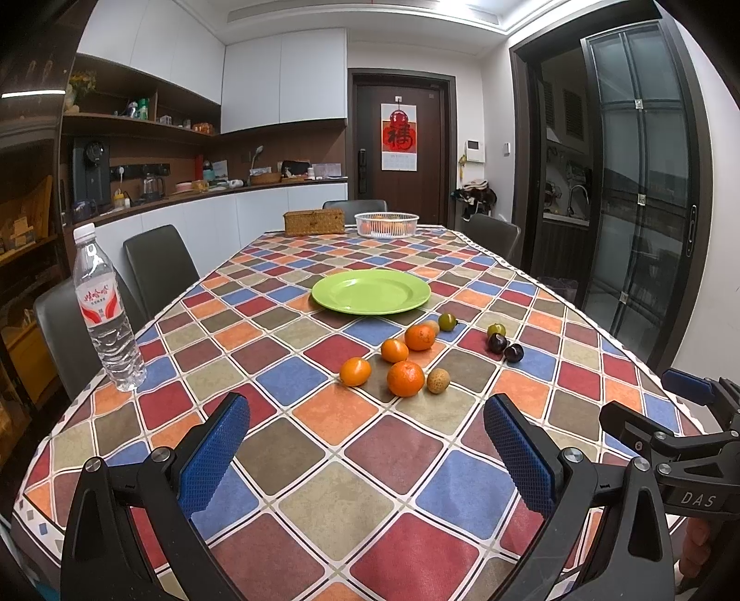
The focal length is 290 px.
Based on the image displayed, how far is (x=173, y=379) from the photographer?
0.308 metres

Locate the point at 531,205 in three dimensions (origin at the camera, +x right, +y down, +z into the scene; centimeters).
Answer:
(126.1, -83.3, 180.0)

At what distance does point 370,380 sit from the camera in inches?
12.71

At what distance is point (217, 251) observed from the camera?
1.658m

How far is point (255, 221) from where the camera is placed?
6.744 ft

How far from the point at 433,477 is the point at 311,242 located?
940mm

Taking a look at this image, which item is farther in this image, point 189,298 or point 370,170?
point 370,170

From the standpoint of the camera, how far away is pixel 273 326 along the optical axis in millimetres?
440

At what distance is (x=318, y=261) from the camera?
0.774m

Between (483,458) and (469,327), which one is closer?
(483,458)

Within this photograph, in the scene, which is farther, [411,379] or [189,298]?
[189,298]

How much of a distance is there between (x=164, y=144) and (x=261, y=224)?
1055 mm

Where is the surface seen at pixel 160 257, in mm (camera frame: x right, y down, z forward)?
(-874, -242, 959)

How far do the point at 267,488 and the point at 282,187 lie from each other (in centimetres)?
217.9

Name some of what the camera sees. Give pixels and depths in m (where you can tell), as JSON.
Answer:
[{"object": "wicker box", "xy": [314, 222], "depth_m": 1.122}, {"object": "yellow-green fruit", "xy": [496, 328], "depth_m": 0.381}, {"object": "clear water bottle", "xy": [105, 309]}, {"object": "white basket", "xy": [387, 223], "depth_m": 1.017}, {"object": "smaller orange", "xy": [355, 371], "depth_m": 0.304}, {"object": "dark green fruit", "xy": [447, 321], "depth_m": 0.413}]

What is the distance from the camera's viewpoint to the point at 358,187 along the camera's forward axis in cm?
242.6

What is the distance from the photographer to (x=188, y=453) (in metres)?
0.065

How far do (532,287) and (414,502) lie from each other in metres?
0.578
